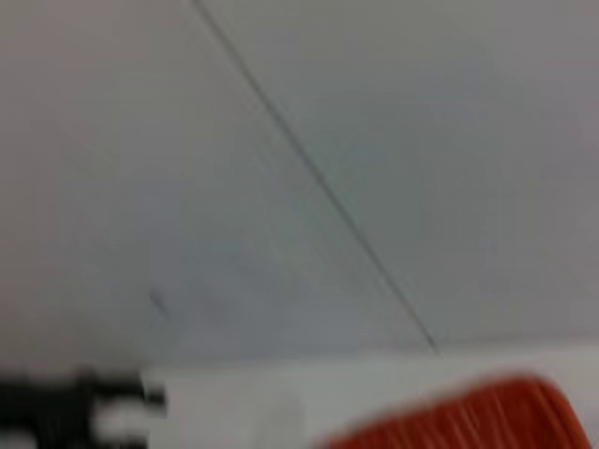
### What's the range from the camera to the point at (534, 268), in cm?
Approximately 48.2cm.

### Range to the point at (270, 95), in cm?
Approximately 50.0cm.

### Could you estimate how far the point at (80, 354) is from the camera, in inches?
Approximately 35.9in.

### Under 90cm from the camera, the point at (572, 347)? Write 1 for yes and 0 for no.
1

